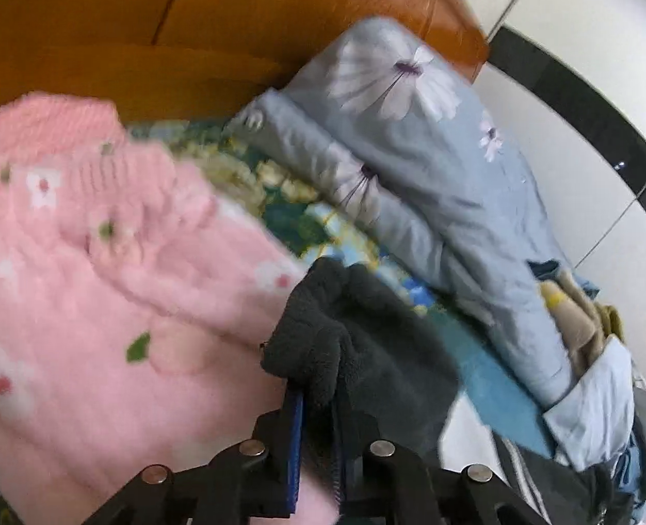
Find the distance between the spot at pixel <551, 136> and the spot at pixel <483, 194>. Use mm. Answer in JSON.
Answer: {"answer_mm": 1353}
Guess how far the spot at pixel <372, 101> is from the lens. Use mm. Answer in JSON.
Answer: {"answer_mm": 399}
I need to know if the spot at pixel <577, 216> is closer than 900 mm to the camera. Answer in JSON.
Answer: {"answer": false}
What's the distance between the spot at pixel <372, 101> and the spot at pixel <477, 128>? Use mm. Answer in JSON.
Answer: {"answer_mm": 308}
Of the spot at pixel <311, 121> and the spot at pixel <477, 128>, which sits deeper in the scene? Answer in JSON.
Answer: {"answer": "spot at pixel <477, 128>"}
I'd like the distance from the camera to the spot at pixel <483, 194>. Use mm. Answer in JSON.
Answer: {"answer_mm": 388}
Give the depth of the spot at pixel <121, 96> relative to the camera. Use mm. Answer in JSON.
Answer: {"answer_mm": 351}
Depth of the spot at pixel <551, 136> from the viewer? Use mm. Answer in JSON.
Answer: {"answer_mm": 1197}
